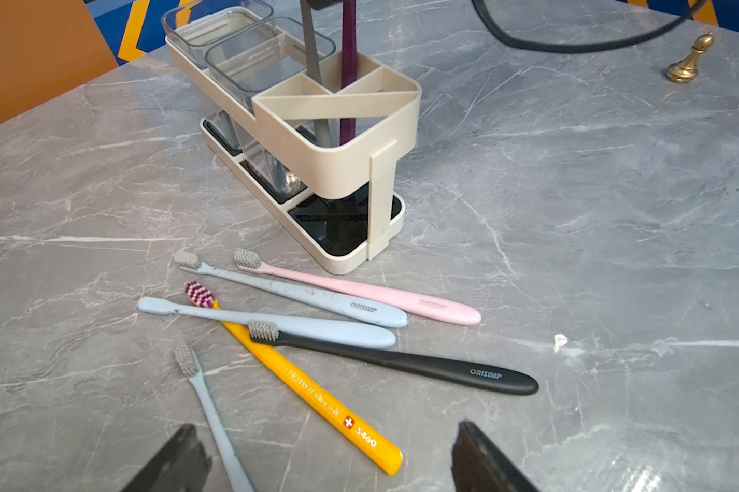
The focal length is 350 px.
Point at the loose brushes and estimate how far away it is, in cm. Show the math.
Position in the image: (315, 323)
Edges: (138, 301), (396, 340)
Size in the image = √((396 - 138)² + (340 - 301)²) = 261 px
True size ≈ 18.2 cm
Distance from the camera = focal length × true size / size in the image = 350 × 18.2 / 261 = 24.4 cm
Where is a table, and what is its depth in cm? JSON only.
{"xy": [649, 261], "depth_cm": 25.5}
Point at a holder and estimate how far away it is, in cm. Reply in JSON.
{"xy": [349, 165], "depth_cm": 19.0}
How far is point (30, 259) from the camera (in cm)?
30.4
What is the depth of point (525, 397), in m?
0.213
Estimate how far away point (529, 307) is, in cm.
24.4
